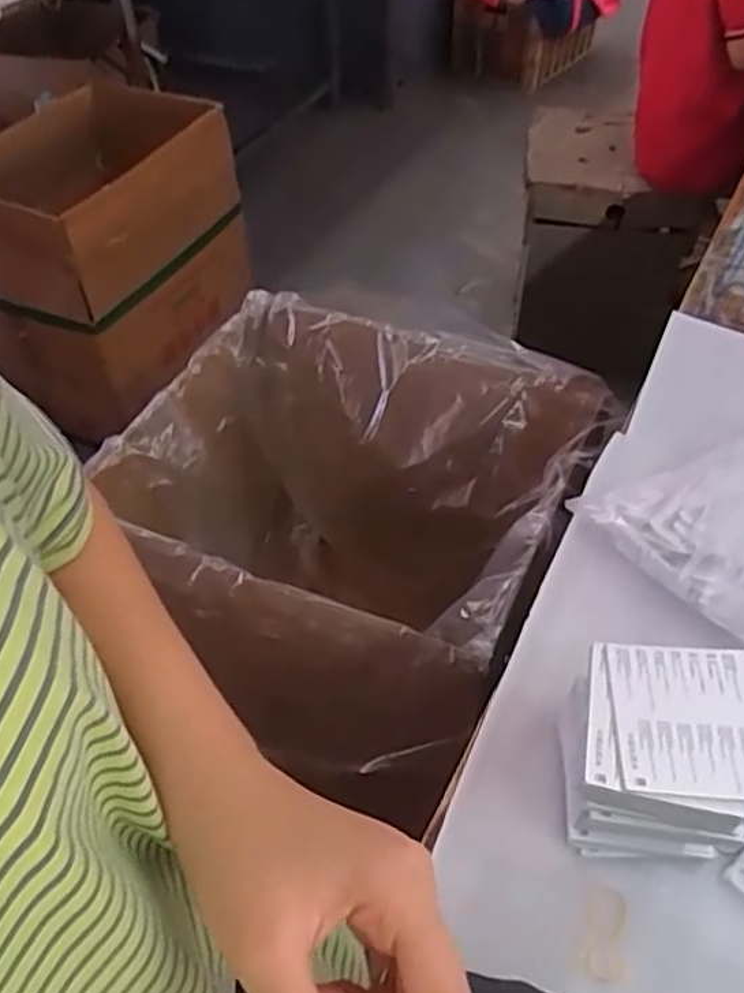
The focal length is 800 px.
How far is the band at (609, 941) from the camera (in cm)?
49.2
